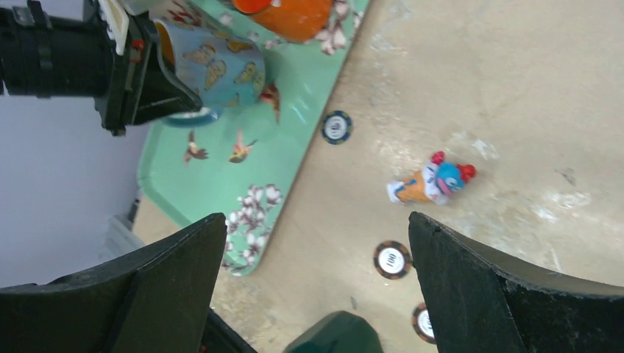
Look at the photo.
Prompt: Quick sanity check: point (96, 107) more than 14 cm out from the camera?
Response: Yes

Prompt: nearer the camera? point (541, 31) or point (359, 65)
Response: Point (541, 31)

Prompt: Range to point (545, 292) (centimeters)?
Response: Roughly 6.1 cm

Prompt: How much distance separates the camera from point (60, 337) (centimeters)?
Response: Roughly 5.6 cm

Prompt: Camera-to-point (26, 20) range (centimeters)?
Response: Roughly 20.7 cm

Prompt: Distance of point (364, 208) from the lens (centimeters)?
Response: Roughly 35.2 cm

